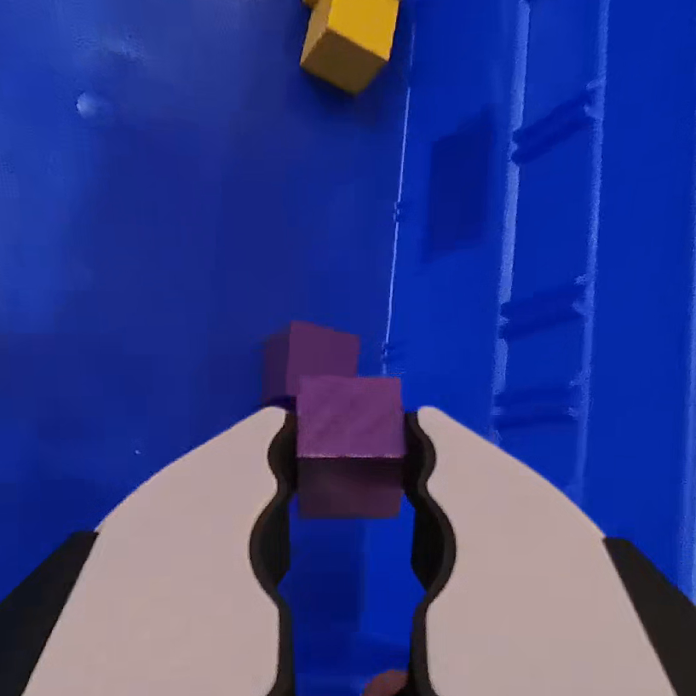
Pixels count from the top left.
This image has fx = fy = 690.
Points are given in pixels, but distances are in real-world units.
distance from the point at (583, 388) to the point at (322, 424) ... 61 mm
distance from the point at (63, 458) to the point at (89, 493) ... 11 mm
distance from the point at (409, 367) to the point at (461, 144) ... 64 mm
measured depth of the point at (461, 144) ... 208 mm
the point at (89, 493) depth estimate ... 171 mm
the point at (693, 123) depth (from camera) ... 145 mm
